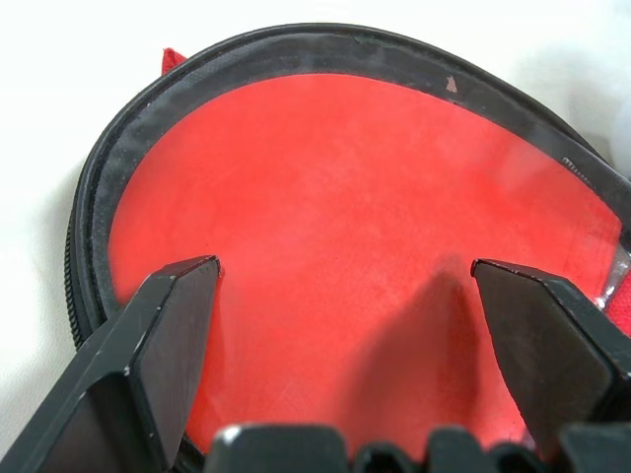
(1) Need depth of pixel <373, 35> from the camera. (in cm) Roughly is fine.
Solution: 16
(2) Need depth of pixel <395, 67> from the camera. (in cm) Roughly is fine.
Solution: 16
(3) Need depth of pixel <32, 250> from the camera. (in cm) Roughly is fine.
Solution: 12
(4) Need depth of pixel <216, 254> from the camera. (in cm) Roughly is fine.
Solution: 11
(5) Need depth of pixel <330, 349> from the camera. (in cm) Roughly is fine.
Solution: 10
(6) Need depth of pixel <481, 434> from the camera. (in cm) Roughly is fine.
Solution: 9
